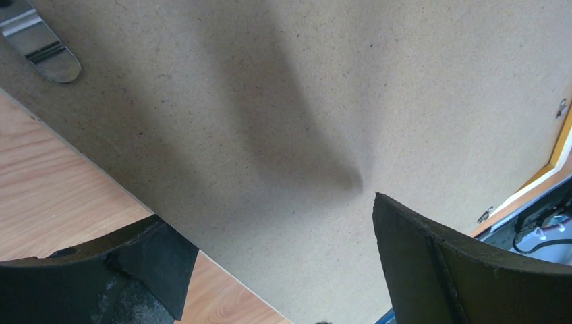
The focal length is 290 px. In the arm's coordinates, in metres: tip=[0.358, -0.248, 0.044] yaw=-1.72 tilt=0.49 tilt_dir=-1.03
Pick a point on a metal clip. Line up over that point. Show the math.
Metal clip: pixel (26, 32)
Spot straight below the gripper: (288, 198)
Error right in the image ≈ -0.075 m
Error up in the image ≈ 0.084 m
Image right, in the arm's axes = (cos(yaw), sin(yaw)) = (cos(-1.72), sin(-1.72)) = (-0.149, -0.989)
Image up, in the arm's axes = (-sin(yaw), cos(yaw)) = (0.989, -0.149)
Move = error right * image right + error up * image up = -0.075 * (-0.149, -0.989) + 0.084 * (0.989, -0.149) = (0.094, 0.062) m
New position = tip + move = (0.358, -0.248) + (0.094, 0.062) = (0.452, -0.186) m
Length of the move = sqrt(0.094^2 + 0.062^2) = 0.113 m
Lined up already (within 0.02 m)? 0.113 >= 0.02, so no
